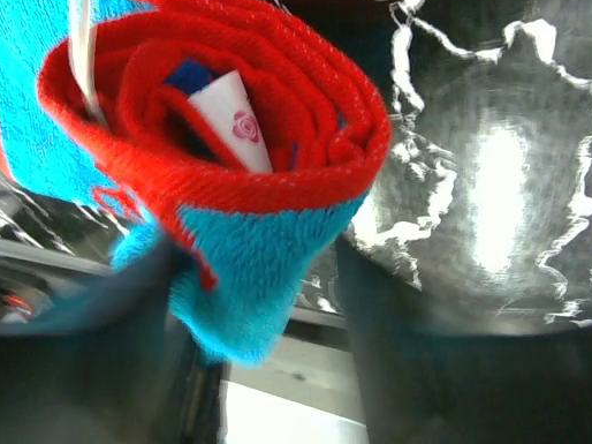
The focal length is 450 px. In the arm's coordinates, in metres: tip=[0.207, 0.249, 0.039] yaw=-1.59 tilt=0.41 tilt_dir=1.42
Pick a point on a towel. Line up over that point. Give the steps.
Towel: pixel (251, 230)
Going straight down, the gripper lands at: (287, 168)
Offset right in the picture ≈ 0.013 m (measured in the arm's xy plane; from this camera angle, the point appears left of the landing spot)
Offset up in the picture ≈ 0.046 m (measured in the arm's xy plane; from this camera angle, the point appears below the landing spot)
Picture right, in the arm's axes = (cos(yaw), sin(yaw)) = (cos(-1.59), sin(-1.59)) = (-0.019, -1.000)
Picture up, in the arm's axes = (-sin(yaw), cos(yaw)) = (1.000, -0.019)
Move = offset right × picture right + offset up × picture up = 0.013 × (-0.019, -1.000) + 0.046 × (1.000, -0.019) = (0.046, -0.014) m
New position = tip + move = (0.207, 0.249) + (0.046, -0.014) = (0.253, 0.235) m
Length of the move = √(0.046² + (-0.014)²) = 0.048 m
Lined up before moving (within 0.02 m)? 0.048 ≥ 0.02, so no
